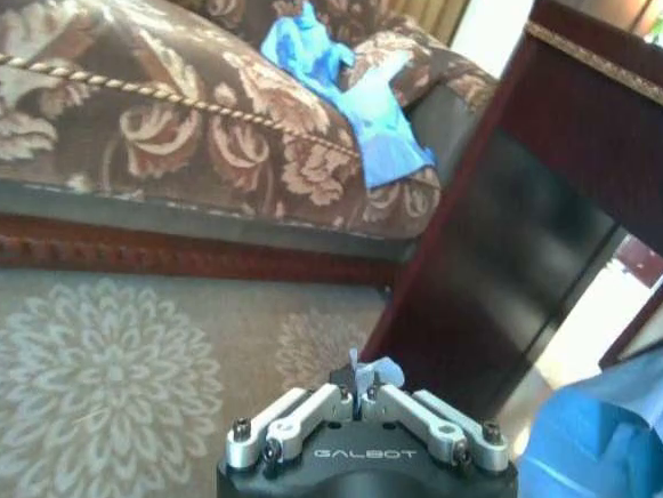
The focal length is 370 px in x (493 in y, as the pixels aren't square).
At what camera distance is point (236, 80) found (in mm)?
775

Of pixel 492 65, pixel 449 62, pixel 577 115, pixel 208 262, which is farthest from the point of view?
pixel 492 65

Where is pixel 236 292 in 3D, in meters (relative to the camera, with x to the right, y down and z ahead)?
(-0.281, 0.097, 1.106)

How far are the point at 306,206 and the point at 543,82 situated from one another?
0.53m

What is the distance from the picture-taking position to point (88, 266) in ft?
2.60

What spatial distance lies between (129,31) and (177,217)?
0.993 ft

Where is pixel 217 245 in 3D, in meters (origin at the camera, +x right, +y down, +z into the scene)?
(-0.289, -0.008, 0.946)

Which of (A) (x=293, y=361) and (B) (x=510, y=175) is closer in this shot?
(B) (x=510, y=175)

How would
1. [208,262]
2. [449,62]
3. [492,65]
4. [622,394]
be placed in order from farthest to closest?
[492,65]
[449,62]
[208,262]
[622,394]

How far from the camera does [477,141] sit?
69.3 cm

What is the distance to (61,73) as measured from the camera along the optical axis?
22.57 inches

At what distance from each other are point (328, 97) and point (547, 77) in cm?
56.0

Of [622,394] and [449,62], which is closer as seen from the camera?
[622,394]

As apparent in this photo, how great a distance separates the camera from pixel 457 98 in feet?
4.19

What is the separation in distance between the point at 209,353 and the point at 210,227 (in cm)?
23.2

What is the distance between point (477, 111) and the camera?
122.7cm

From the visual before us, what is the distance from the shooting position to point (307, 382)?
101.1 cm

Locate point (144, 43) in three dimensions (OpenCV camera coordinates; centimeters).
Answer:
(-33.1, -27.1, 66.0)

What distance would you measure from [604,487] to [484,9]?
2829 millimetres

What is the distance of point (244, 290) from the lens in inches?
44.38

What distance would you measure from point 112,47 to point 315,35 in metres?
0.77

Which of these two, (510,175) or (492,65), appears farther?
(492,65)

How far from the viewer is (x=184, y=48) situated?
2.408ft
